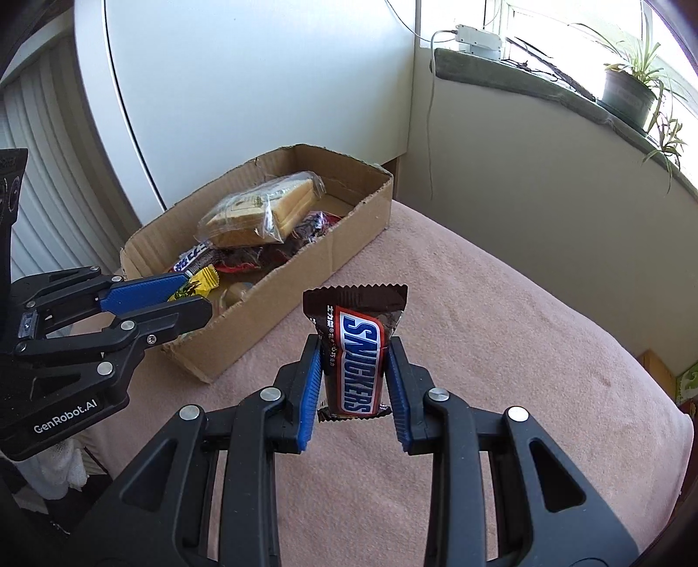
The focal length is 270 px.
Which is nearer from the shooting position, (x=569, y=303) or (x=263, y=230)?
(x=263, y=230)

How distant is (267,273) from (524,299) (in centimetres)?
25.9

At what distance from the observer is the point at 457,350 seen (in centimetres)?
20.4

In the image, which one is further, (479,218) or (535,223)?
(479,218)

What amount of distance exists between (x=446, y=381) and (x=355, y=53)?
0.547 m

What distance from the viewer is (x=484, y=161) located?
0.538m

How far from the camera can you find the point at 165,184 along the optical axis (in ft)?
0.958

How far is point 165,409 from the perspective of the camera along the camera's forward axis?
16.6cm

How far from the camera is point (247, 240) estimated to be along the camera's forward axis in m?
0.223

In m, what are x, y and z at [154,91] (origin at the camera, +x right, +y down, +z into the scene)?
(-0.239, -0.224, 0.202)

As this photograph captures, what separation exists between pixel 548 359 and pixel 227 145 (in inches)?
18.72

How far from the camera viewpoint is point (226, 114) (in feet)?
0.994

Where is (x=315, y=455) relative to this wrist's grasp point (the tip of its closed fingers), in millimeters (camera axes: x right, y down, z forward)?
(-25, 88, 26)

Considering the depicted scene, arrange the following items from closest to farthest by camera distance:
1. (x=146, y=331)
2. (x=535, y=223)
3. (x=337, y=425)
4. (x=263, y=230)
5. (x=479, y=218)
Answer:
(x=146, y=331) → (x=337, y=425) → (x=263, y=230) → (x=535, y=223) → (x=479, y=218)

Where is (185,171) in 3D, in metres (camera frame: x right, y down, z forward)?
(-0.230, -0.146, 0.306)

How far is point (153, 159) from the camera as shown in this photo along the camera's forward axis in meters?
0.257

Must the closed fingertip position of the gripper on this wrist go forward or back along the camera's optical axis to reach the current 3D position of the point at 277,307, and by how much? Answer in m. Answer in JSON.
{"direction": "forward", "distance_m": 0.075}

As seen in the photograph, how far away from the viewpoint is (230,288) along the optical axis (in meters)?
0.223

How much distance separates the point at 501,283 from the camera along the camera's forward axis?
0.245m

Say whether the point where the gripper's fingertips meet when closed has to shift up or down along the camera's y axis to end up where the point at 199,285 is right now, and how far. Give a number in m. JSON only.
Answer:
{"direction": "up", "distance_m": 0.031}

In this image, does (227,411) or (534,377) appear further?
(534,377)

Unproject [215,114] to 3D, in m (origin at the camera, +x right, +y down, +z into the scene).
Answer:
(-0.186, -0.223, 0.291)

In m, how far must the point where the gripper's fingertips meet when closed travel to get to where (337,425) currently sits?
0.082

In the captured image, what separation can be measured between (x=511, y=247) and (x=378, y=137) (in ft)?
1.438

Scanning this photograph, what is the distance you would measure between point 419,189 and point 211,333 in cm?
71.2

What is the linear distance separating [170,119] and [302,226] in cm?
24.3

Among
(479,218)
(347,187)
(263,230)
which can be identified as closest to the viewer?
(263,230)
